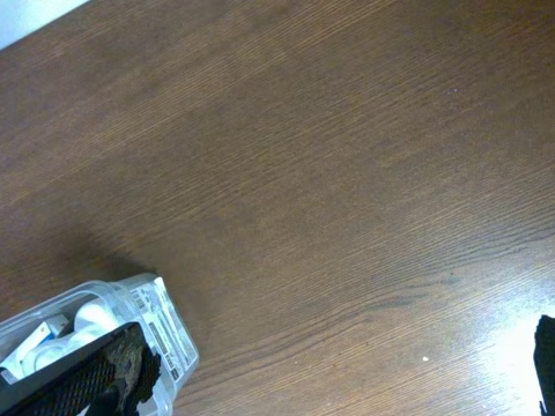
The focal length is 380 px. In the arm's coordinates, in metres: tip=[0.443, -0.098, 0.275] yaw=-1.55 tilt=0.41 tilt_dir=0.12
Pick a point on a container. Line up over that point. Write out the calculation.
Container: pixel (125, 301)
Going straight down, the gripper lands at: (340, 236)
Gap right in the image ≈ -0.179 m
Gap up in the image ≈ -0.049 m
Image right, in the arm's axes = (cos(yaw), sin(yaw)) = (cos(-1.55), sin(-1.55)) = (0.021, -1.000)
Image up, in the arm's axes = (-sin(yaw), cos(yaw)) = (1.000, 0.021)
Move = gap right × image right + gap up × image up = -0.179 × (0.021, -1.000) + (-0.049) × (1.000, 0.021) = (-0.053, 0.178) m
Goal = tip + move = (0.443, -0.098) + (-0.053, 0.178) = (0.390, 0.080) m
Distance to move = √((-0.053)² + 0.178²) = 0.186 m
Lined up to begin with (within 0.02 m)? 0.186 ≥ 0.02, so no
